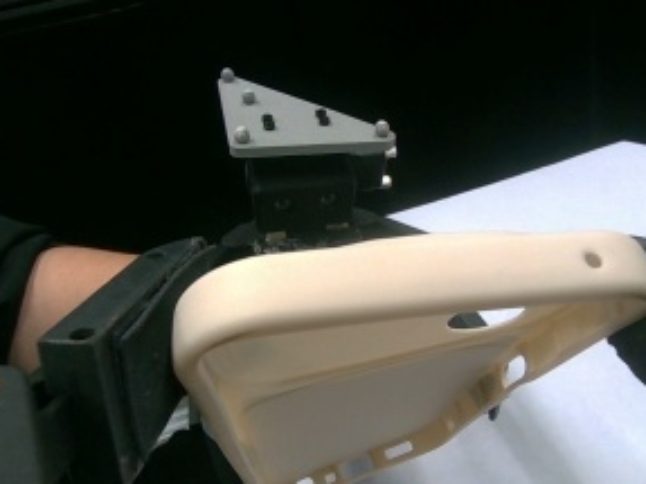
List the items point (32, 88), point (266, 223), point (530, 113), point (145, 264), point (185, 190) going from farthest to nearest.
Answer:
point (530, 113) > point (185, 190) > point (32, 88) > point (266, 223) > point (145, 264)

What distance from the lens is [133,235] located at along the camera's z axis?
106.9cm

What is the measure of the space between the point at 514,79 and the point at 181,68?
2.616 ft

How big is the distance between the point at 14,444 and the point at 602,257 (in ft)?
0.28

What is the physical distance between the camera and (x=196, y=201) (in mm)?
1077

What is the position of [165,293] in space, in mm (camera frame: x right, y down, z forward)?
(-25, 9, 82)

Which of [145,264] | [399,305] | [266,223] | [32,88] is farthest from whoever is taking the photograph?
[32,88]

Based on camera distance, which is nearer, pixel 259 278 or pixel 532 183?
pixel 259 278

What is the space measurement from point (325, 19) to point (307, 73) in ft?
0.38

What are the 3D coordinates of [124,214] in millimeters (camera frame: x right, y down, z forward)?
(-404, -55, 1049)

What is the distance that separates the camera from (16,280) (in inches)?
11.54

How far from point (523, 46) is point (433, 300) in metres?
1.32

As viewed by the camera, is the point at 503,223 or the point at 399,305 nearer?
the point at 399,305

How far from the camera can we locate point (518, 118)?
1249mm

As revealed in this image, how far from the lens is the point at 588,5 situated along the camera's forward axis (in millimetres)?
1203

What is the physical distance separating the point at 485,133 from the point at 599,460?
1123mm

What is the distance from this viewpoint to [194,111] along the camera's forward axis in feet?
3.33

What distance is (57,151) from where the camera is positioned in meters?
0.98

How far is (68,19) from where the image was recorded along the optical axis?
35.90 inches

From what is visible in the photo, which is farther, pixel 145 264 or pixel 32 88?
pixel 32 88

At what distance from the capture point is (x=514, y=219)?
465 millimetres

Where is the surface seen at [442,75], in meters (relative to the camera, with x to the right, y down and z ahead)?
(0.286, -0.398, 1.150)

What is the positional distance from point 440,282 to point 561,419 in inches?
8.82
